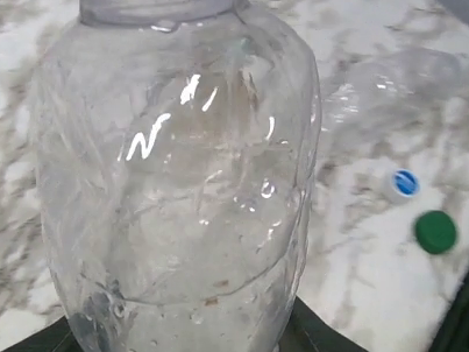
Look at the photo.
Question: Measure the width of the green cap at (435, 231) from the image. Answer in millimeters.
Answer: Roughly 41 millimeters.

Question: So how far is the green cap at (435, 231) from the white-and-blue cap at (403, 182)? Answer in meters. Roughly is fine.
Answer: Roughly 0.05 meters.

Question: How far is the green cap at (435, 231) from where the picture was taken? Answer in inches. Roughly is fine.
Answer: Roughly 16 inches.

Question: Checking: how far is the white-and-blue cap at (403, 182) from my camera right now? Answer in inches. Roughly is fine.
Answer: Roughly 16 inches.

